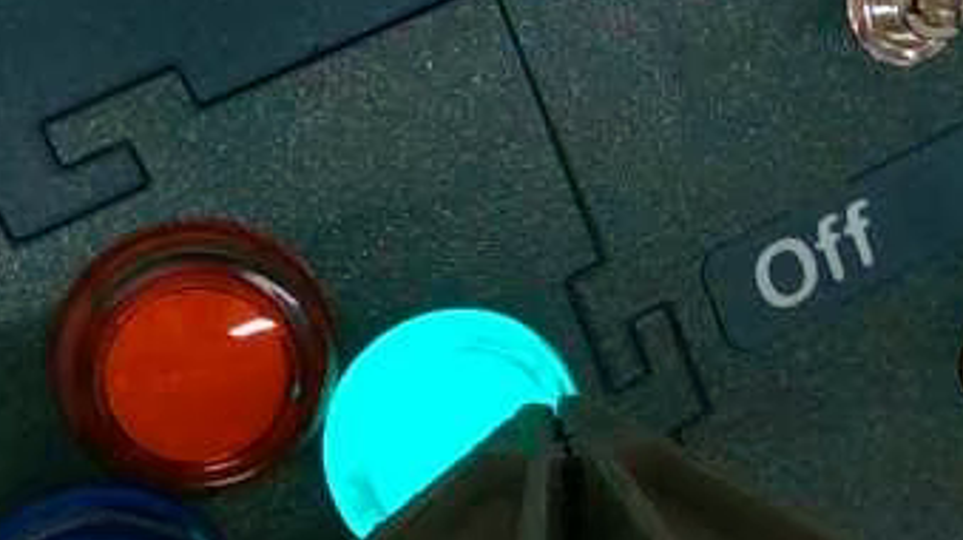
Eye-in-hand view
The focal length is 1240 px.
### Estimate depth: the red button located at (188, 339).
13.7 centimetres

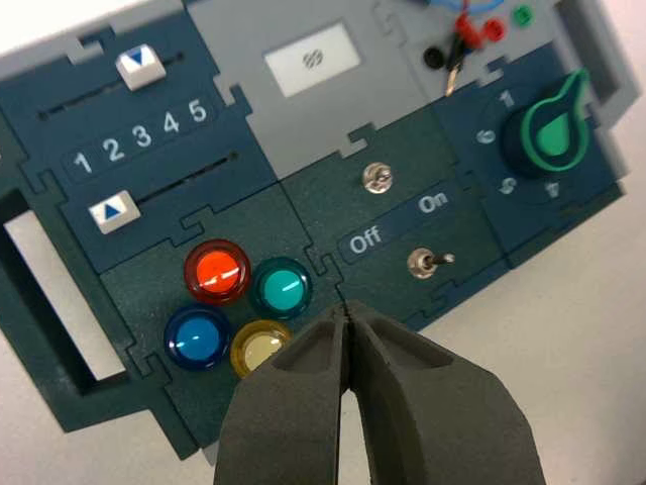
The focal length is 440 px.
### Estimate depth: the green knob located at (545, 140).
24.6 centimetres

